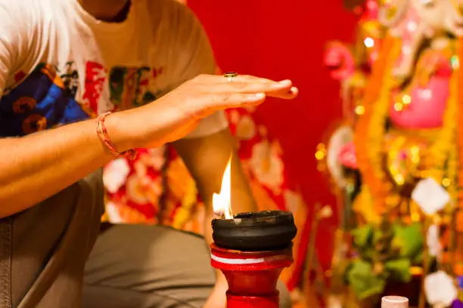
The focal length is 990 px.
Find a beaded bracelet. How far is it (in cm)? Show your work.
Location: (108, 140)
Opposite edges: (97, 118), (129, 159)
Apparent span = sqrt((129 - 97)^2 + (159 - 118)^2) = 52 px
Actual span: about 5.5 cm
Distance = focal length * actual span / apparent span = 990 * 5.5 / 52 = 104.7 cm
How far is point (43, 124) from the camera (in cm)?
117.3
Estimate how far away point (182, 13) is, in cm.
134.0
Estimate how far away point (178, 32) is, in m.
1.327
